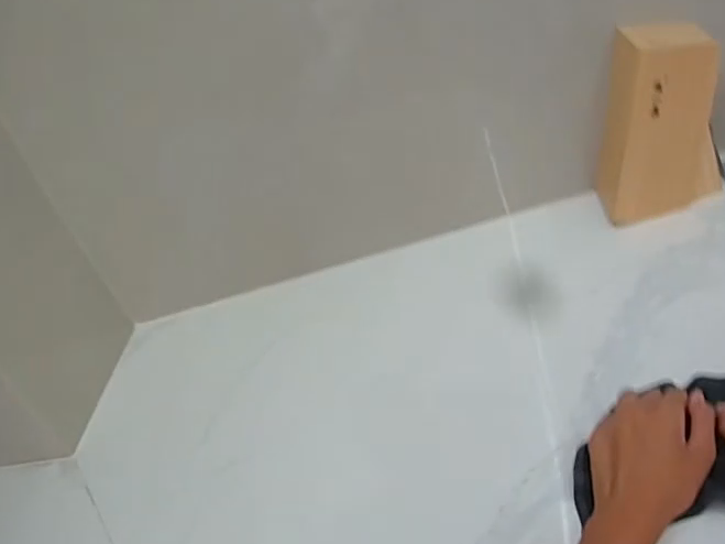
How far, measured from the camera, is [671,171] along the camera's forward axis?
738 millimetres

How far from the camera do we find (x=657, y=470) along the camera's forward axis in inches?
18.10

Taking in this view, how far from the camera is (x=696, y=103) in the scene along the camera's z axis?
69.5 centimetres

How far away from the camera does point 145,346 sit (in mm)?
1020

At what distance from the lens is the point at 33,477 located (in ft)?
2.727

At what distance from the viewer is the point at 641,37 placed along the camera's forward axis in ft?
2.220

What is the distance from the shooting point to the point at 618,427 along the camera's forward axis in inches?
19.67

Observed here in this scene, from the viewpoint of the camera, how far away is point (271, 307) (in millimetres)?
986

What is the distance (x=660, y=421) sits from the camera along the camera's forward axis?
1.584 ft
